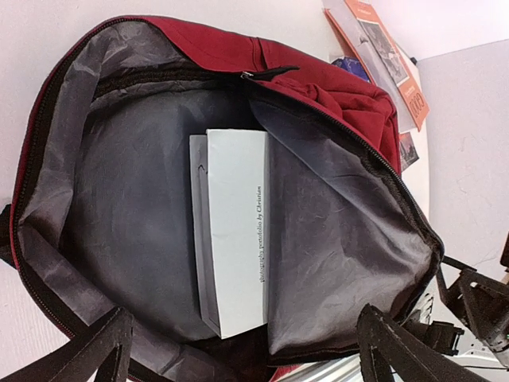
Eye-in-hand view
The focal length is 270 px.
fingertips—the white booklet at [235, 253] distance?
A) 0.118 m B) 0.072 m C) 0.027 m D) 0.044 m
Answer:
A
